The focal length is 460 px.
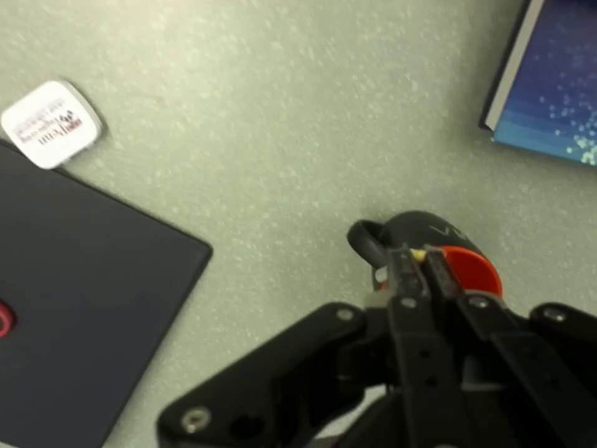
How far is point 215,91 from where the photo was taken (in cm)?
34.1

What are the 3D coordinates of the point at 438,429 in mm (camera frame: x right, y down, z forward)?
(23, 33, 72)

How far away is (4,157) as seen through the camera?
358 mm

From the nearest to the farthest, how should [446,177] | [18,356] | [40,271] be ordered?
1. [446,177]
2. [40,271]
3. [18,356]

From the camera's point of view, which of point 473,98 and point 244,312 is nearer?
point 473,98

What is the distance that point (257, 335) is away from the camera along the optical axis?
0.431m

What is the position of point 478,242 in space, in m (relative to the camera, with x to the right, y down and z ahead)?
(0.158, 0.016, 0.389)

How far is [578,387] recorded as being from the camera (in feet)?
0.274

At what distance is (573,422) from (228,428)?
0.196 feet

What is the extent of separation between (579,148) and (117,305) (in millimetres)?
392

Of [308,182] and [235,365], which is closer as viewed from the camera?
[235,365]

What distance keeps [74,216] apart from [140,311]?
9.7 cm

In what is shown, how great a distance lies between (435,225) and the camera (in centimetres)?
32.1

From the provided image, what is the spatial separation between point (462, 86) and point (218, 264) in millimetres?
246

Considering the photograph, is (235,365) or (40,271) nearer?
(235,365)

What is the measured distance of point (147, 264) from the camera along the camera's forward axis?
39.3cm

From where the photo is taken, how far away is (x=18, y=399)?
1.441 feet

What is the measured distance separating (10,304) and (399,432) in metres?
0.417

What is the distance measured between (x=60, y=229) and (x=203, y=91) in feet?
0.534

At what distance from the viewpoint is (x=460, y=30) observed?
32.1cm

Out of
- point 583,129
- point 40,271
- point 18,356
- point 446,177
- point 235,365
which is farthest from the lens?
point 18,356

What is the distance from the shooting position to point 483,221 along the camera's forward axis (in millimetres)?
381

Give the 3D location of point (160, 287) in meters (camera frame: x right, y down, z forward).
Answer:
(-0.118, 0.054, 0.402)
